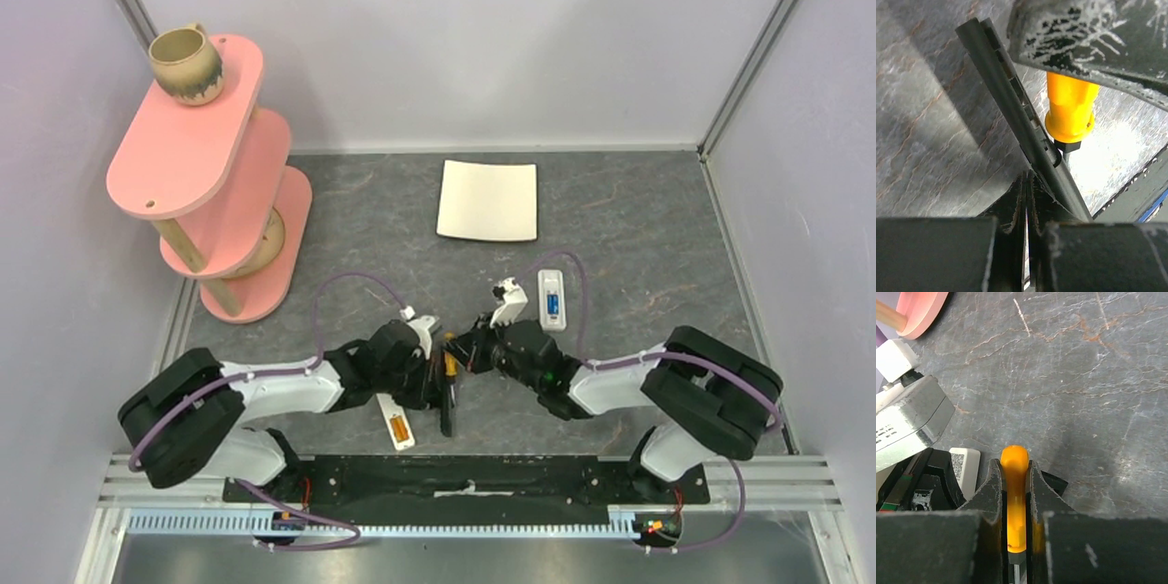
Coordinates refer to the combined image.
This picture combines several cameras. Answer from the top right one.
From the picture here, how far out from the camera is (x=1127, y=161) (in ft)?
0.686

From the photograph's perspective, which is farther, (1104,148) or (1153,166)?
(1153,166)

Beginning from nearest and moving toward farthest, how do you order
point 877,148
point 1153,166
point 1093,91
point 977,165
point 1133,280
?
1. point 1133,280
2. point 1093,91
3. point 877,148
4. point 977,165
5. point 1153,166

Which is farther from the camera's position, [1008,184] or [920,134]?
[1008,184]

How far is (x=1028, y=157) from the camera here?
11.2 centimetres

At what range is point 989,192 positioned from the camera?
14.3 cm

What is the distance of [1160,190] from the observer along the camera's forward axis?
256 millimetres

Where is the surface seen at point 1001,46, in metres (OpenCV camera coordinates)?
(-0.008, -0.040, 0.097)

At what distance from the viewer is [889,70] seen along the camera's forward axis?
99 millimetres

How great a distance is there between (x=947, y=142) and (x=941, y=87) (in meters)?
0.027

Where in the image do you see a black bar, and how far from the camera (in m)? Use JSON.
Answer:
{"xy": [1014, 115], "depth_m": 0.101}

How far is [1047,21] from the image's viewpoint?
41 mm

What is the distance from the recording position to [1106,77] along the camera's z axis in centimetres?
5.1

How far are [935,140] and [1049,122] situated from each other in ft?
0.193

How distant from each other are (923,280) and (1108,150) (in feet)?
0.590

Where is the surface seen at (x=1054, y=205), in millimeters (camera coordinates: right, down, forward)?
(12, 23, 92)

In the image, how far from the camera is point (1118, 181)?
0.211 m
